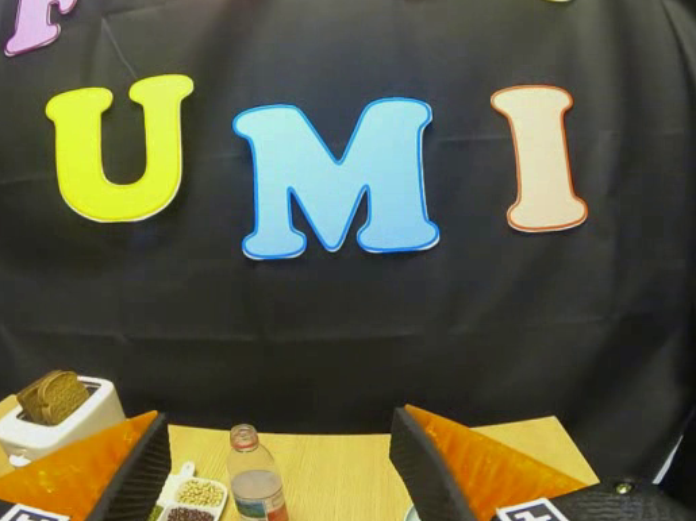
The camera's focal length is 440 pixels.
### Is the spot at pixel 437,288 more than 50 centimetres from where the picture was taken? True or false?
True.

### Estimate depth: the spot at pixel 408,393. Measure in centimetres.
77.3 centimetres.

### is the spot at pixel 611,219 further away than 120 centimetres from cam
True or false?
False.

### Depth reading at the spot at pixel 370,273 in centimetres?
74.5 centimetres.

### Estimate the distance from the camera to the spot at pixel 529,352. Measure in centimetres.
75.5 centimetres.

